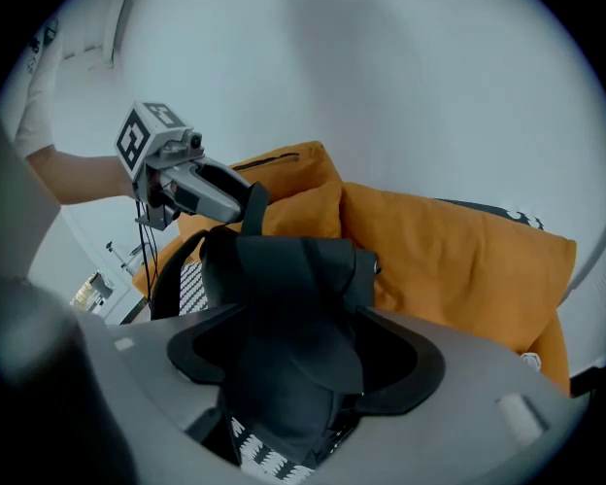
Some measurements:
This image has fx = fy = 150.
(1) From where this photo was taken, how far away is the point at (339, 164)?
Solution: The point at (339, 164) appears at a camera distance of 13 in.
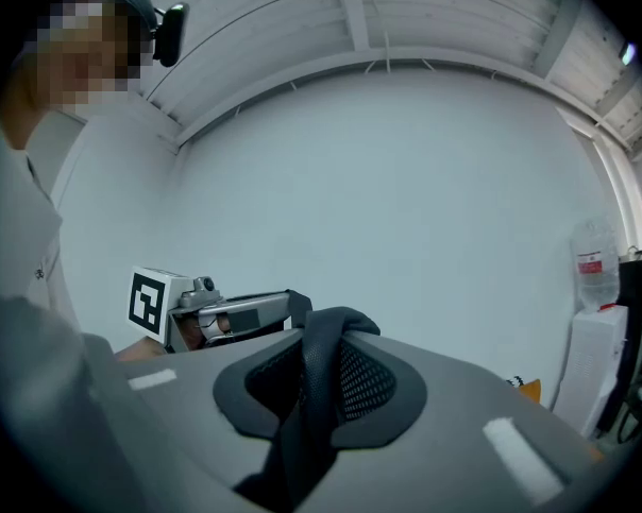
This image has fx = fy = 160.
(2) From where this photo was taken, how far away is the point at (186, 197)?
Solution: The point at (186, 197) appears at a camera distance of 46 in.
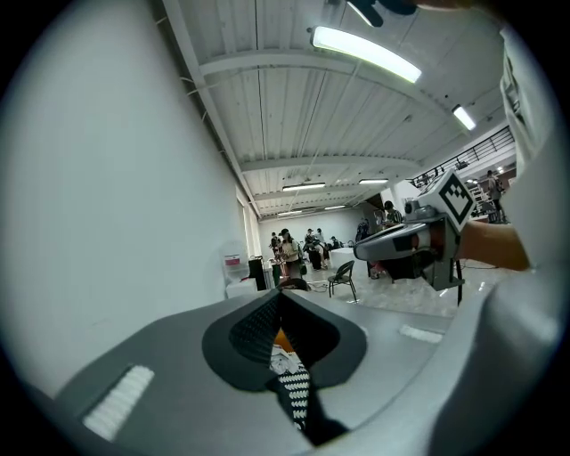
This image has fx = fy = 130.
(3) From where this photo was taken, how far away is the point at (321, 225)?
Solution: The point at (321, 225) appears at a camera distance of 179 in.
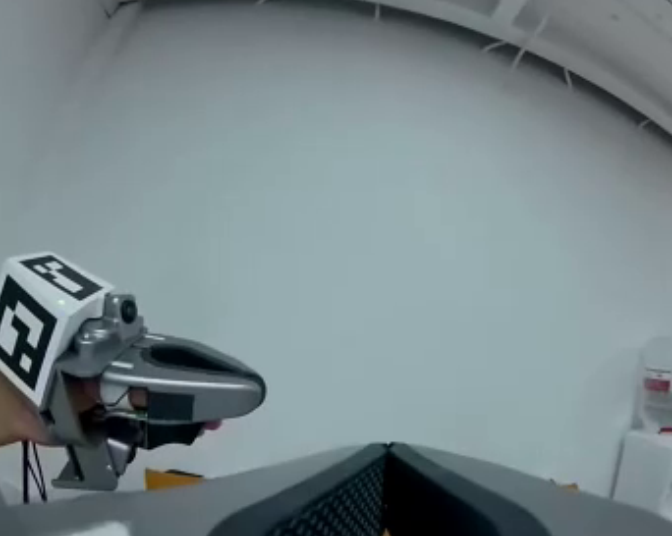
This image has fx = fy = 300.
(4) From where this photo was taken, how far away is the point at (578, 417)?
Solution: The point at (578, 417) appears at a camera distance of 37 in.
